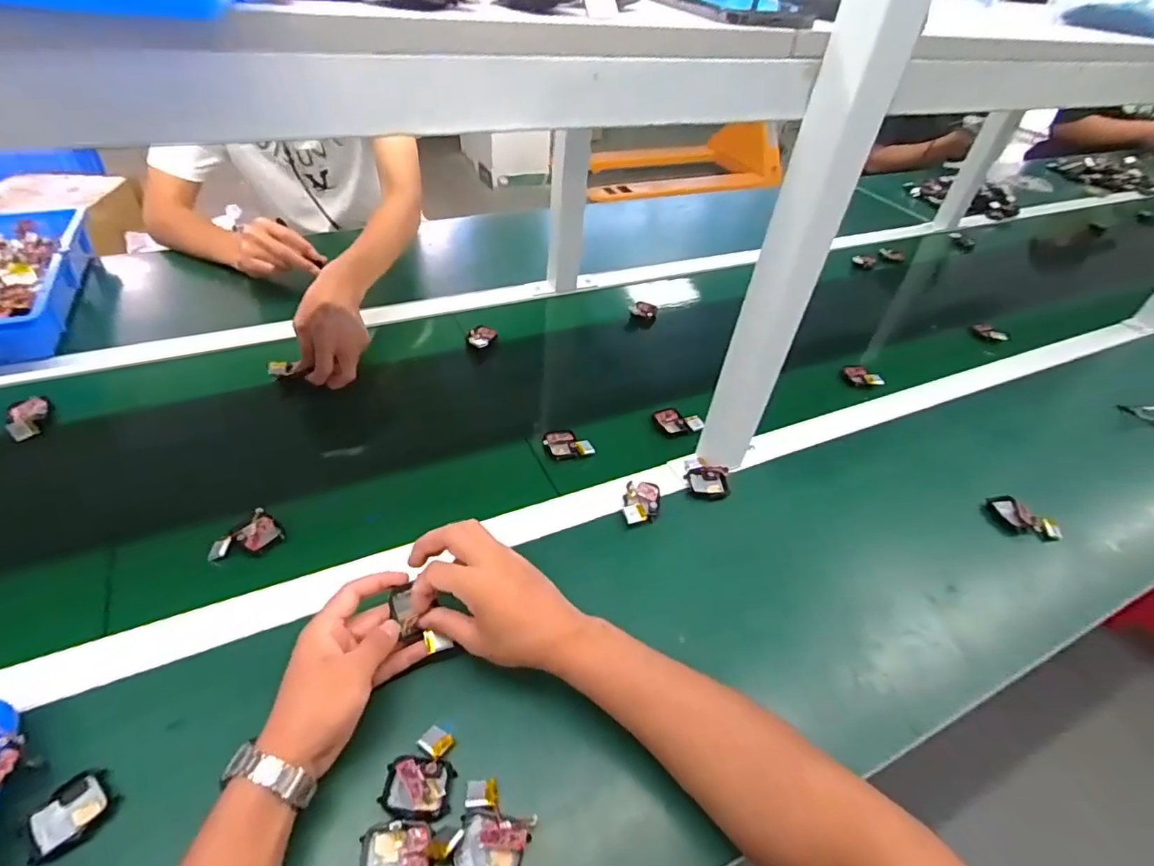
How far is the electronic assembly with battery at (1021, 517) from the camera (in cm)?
63.0
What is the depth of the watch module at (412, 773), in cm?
39.9
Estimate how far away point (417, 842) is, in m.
0.35
